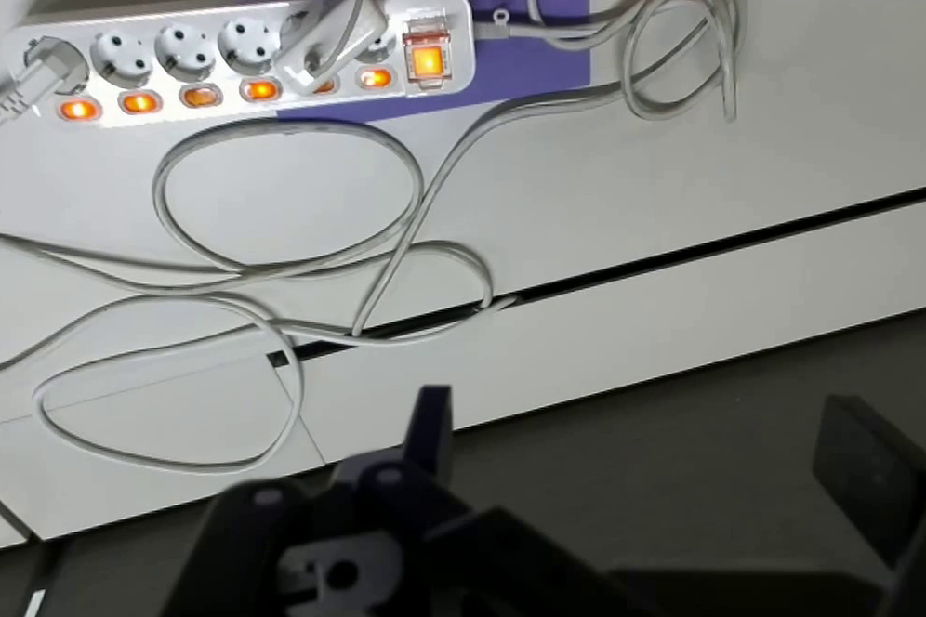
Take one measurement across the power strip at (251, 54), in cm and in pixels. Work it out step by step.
True span ≈ 26.5 cm
Edge pixels: (90, 69), (473, 35)
Apparent span = √((473 - 90)² + (69 - 35)²) = 385 px
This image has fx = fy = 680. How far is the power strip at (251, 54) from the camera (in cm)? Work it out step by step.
Depth = focal length × true span / apparent span = 680 × 26.5 / 385 = 46.8 cm
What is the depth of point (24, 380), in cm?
65.1
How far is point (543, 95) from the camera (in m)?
0.58
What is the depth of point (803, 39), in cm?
59.1
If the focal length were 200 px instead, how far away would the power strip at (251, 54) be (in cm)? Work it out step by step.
Depth = focal length × true span / apparent span = 200 × 26.5 / 385 = 13.8 cm
